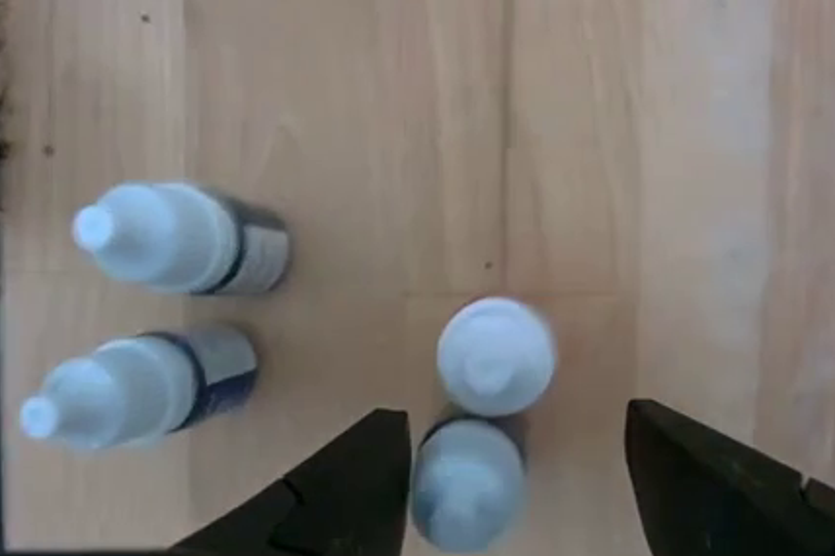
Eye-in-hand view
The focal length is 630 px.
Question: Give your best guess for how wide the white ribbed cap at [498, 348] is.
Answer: 0.016 m

